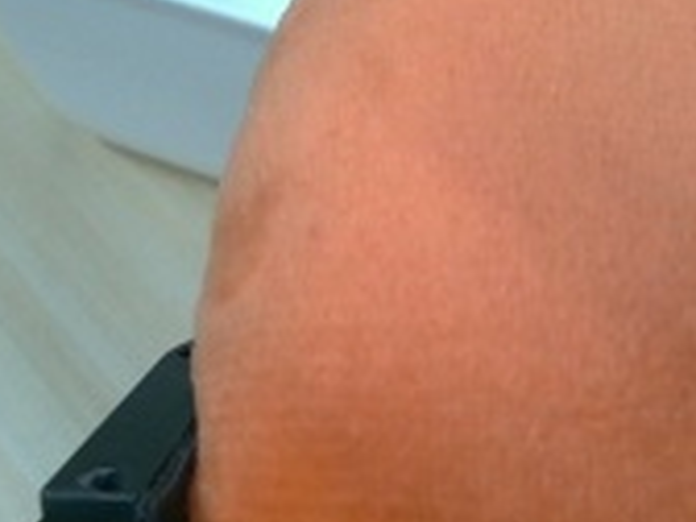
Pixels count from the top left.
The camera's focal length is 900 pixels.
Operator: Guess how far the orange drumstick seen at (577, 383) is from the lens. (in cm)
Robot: 6.3 centimeters
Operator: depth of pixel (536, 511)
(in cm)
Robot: 6.1 centimeters
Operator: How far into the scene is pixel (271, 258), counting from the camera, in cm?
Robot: 7.4 centimeters
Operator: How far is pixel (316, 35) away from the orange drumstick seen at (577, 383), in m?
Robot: 0.041 meters
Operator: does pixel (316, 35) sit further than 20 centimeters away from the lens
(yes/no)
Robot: no
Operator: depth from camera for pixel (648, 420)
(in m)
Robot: 0.062 meters
